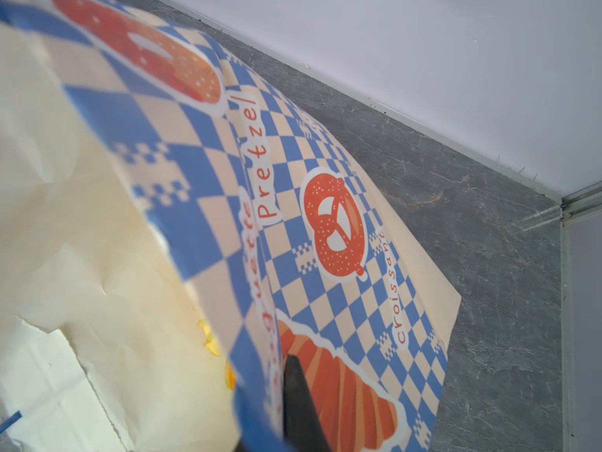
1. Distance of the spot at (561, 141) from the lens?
18.8 in
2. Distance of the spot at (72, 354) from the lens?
9.4 in
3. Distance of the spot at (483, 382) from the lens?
14.7 in
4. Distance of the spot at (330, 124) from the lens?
18.2 in
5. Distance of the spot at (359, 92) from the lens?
20.2 in
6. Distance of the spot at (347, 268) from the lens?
6.0 in
